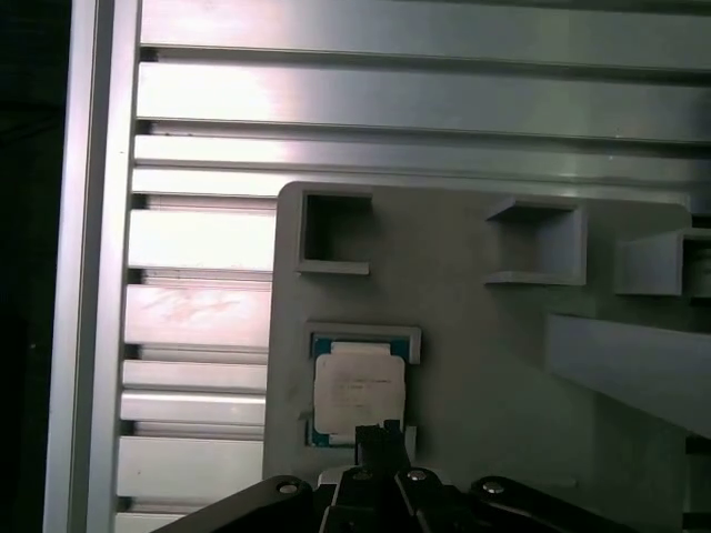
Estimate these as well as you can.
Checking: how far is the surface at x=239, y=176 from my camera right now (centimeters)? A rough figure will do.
About 24 centimeters.
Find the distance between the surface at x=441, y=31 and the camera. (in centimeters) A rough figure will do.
About 24 centimeters.
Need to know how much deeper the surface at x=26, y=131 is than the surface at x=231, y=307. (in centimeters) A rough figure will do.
About 83 centimeters.
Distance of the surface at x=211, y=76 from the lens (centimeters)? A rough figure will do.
About 24 centimeters.
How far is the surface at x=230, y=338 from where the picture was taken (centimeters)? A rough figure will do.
About 23 centimeters.
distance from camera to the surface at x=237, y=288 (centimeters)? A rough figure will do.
About 23 centimeters.
